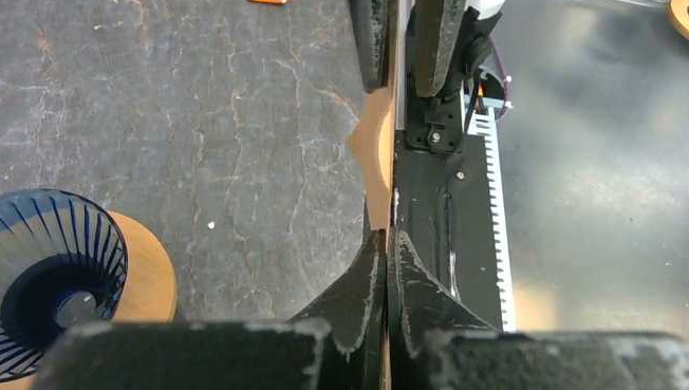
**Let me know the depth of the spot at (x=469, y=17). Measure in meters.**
Approximately 0.426 m.

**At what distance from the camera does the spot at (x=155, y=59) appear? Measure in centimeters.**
Depth: 54.4 cm.

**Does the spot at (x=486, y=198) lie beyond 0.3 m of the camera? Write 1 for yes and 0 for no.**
1

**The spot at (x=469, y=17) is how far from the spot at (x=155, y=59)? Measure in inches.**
About 14.0 in.

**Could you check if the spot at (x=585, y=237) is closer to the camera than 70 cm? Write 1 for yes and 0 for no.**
1

